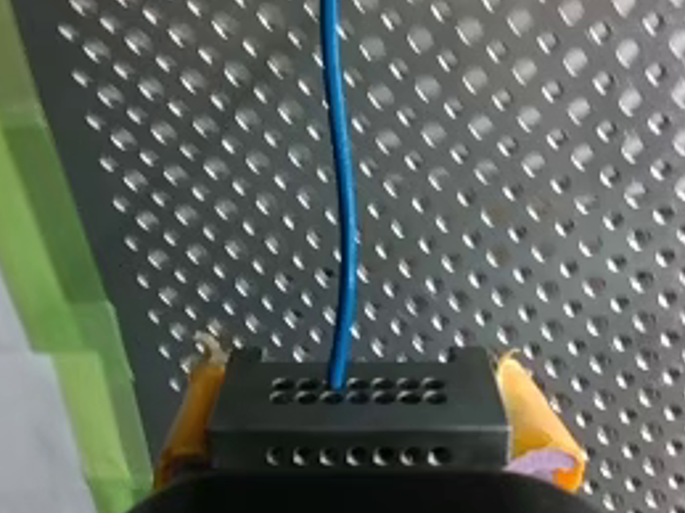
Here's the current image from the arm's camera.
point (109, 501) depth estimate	17.6 inches
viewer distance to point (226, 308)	15.3 inches
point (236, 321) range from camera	15.4 inches
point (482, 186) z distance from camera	13.7 inches
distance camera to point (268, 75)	13.6 inches
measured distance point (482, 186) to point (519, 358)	3.4 inches
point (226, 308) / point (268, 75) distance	4.5 inches
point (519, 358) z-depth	14.8 inches
